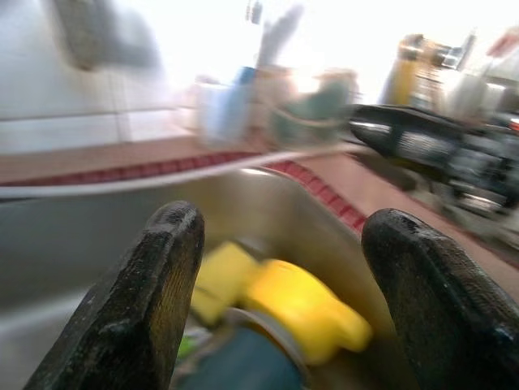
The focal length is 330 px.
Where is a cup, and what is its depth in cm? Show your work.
Location: (304, 312)
Edge pixels: (256, 272), (344, 348)
Span in the image = √((344 - 256)² + (348 - 272)²) = 116 px
Real span ≈ 10.6 cm
Distance = focal length · real span / span in the image = 330 · 10.6 / 116 = 30.2 cm
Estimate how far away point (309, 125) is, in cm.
35.7
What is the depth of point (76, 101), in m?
0.35
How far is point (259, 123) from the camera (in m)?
0.39
